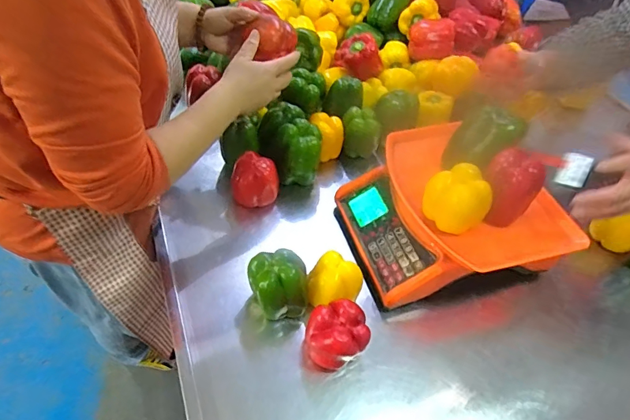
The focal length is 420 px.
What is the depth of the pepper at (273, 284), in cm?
61.4
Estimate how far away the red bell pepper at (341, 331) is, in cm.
57.8
